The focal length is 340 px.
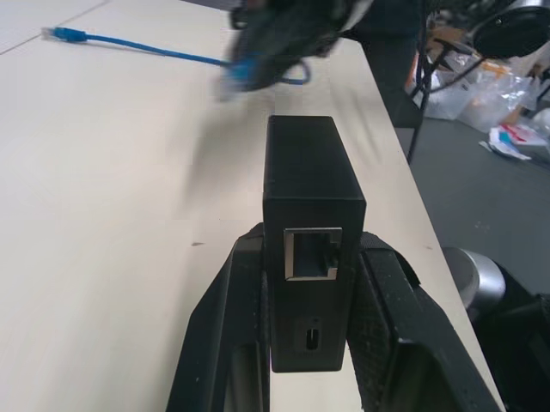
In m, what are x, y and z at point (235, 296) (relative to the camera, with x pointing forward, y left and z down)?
(0.065, 0.007, 0.017)

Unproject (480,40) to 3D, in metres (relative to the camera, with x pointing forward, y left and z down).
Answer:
(0.283, -0.175, -0.142)

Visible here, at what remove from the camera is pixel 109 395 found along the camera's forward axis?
0.132m

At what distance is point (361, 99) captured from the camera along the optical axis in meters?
0.411

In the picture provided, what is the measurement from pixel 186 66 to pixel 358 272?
35.6 centimetres

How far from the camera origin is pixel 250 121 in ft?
1.015

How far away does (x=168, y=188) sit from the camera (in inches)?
8.80

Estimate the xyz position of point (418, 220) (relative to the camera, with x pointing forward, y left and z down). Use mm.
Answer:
(266, -113, 10)

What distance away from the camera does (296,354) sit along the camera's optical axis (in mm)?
86

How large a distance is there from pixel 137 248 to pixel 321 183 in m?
0.144

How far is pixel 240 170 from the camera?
255 millimetres

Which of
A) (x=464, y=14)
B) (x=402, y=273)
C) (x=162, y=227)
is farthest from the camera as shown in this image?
(x=464, y=14)

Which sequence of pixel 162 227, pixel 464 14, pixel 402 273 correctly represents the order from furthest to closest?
pixel 464 14, pixel 162 227, pixel 402 273

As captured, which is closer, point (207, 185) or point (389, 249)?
point (389, 249)

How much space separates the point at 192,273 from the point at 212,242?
0.024m

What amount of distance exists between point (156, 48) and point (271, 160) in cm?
36.3

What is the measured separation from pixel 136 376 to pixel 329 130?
0.409ft

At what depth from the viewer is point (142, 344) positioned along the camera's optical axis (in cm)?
14.8

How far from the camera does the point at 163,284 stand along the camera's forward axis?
0.565 feet

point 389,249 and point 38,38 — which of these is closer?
point 389,249

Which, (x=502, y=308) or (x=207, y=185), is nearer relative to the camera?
(x=207, y=185)

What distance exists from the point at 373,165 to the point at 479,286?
7.43 inches

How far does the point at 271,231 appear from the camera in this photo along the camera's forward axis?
0.070m
